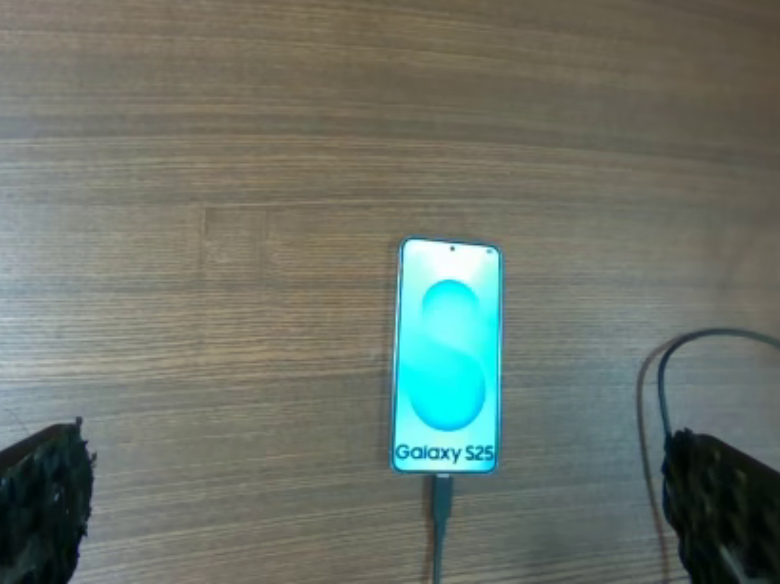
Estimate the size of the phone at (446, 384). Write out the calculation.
Actual span ≈ 14.6 cm
Edges: (445, 473), (448, 240)
Span in the image = √((448 − 445)² + (473 − 240)²) = 233 px
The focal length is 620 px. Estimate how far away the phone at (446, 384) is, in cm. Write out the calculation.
Depth = focal length × actual span ÷ span in the image = 620 × 14.6 ÷ 233 = 38.8 cm
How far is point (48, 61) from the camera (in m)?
0.369
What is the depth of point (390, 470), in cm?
37.9
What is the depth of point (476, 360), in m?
0.397
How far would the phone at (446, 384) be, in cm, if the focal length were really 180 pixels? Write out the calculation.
Depth = focal length × actual span ÷ span in the image = 180 × 14.6 ÷ 233 = 11.3 cm
